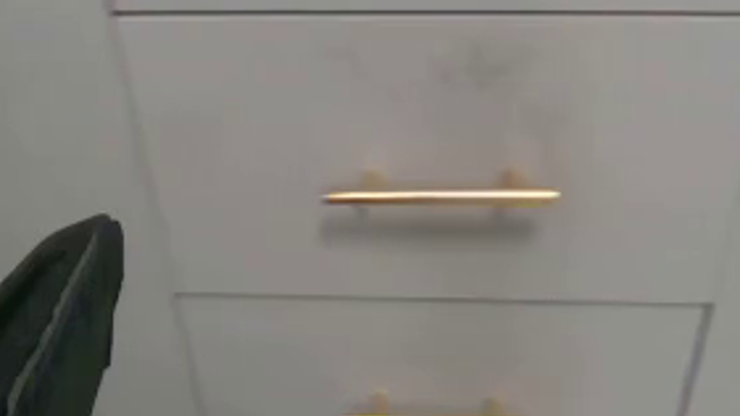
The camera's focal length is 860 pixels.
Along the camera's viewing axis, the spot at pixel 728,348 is 664 mm out.
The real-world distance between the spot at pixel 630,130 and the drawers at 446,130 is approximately 118 mm.
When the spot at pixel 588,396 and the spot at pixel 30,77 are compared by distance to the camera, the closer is the spot at pixel 30,77.
